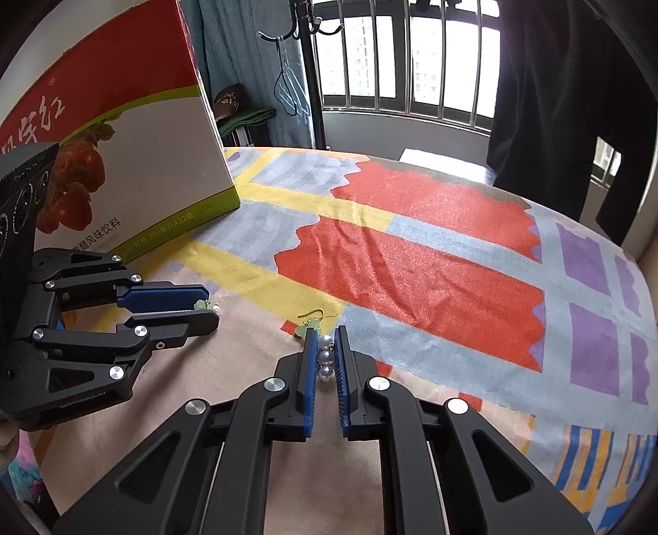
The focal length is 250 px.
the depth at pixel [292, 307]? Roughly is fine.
The depth is 15 centimetres.

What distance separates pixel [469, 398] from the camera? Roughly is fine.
Looks like 10 centimetres.

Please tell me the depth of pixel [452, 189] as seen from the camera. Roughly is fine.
I'd estimate 20 centimetres.

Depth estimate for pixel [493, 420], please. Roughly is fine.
It's roughly 9 centimetres from the lens.

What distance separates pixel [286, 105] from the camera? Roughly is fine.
77 centimetres or so.

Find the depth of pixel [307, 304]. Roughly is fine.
It's 15 centimetres away.

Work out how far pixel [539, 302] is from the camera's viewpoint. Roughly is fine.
12 centimetres.

